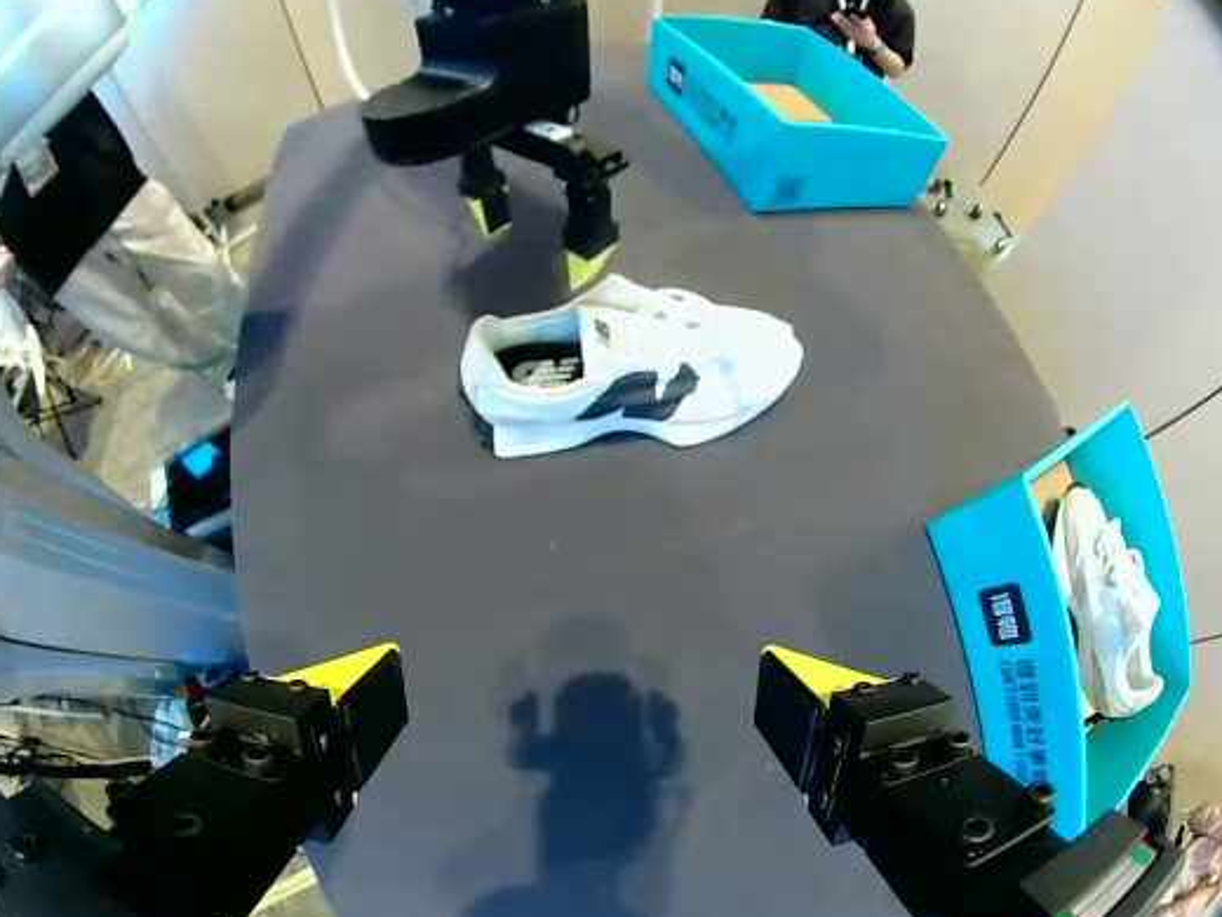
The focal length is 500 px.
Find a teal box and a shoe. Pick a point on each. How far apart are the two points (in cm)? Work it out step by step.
Teal box: pixel (875, 156), depth ≈ 43.9 cm
Shoe: pixel (668, 365), depth ≈ 35.2 cm
Offset in the image plane ≈ 43.5 cm
Depth offset = 43.9 − 35.2 = 8.7 cm
Straight-line distance = √(offset in the image plane² + depth offset²) = √(43.5² + 8.7²) = 44.4 cm
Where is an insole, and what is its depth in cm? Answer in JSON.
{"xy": [536, 365], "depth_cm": 39.9}
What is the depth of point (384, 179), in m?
0.561
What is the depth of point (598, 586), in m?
0.385
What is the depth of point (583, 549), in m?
0.395
